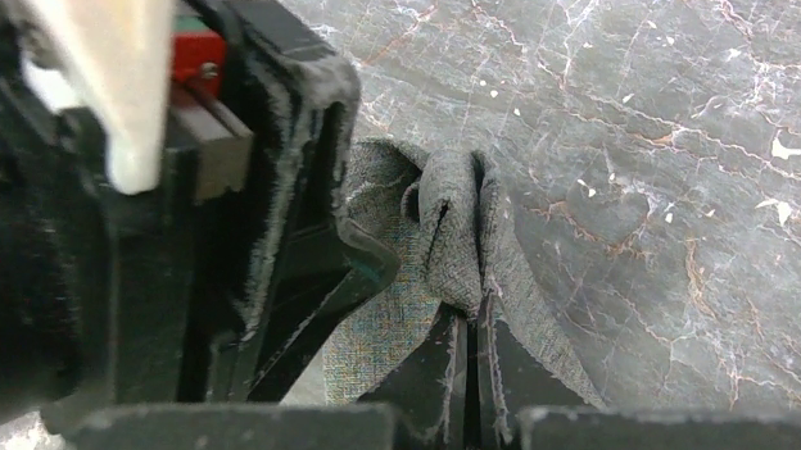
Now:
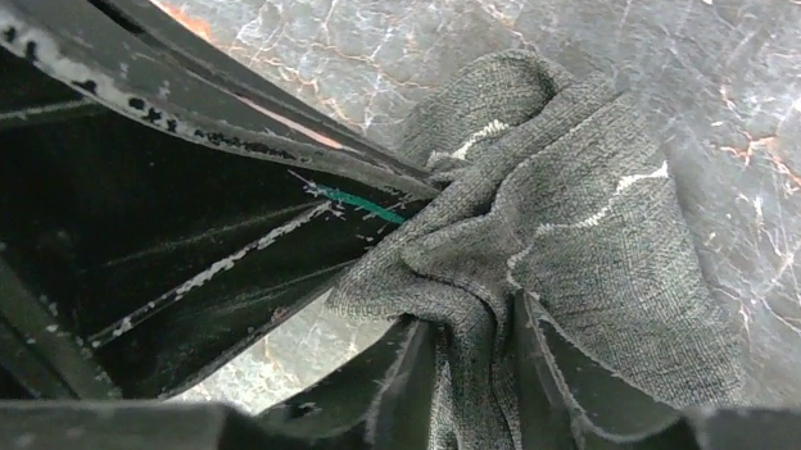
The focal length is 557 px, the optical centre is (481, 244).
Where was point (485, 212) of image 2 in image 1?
moved
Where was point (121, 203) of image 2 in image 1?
moved
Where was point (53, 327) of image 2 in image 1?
moved
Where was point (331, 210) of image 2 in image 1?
moved
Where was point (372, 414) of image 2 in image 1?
on the gripper
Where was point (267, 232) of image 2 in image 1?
moved
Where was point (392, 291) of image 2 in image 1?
moved
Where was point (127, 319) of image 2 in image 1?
moved
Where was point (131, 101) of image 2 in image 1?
moved
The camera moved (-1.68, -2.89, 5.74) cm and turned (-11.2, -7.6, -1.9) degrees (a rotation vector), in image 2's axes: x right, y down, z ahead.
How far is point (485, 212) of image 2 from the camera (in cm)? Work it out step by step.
Match in image 1: it moved, so can't triangulate
Depth ≈ 13.2 cm
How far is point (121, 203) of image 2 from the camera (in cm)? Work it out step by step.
Match in image 1: it moved, so can't triangulate
Depth ≈ 8.8 cm
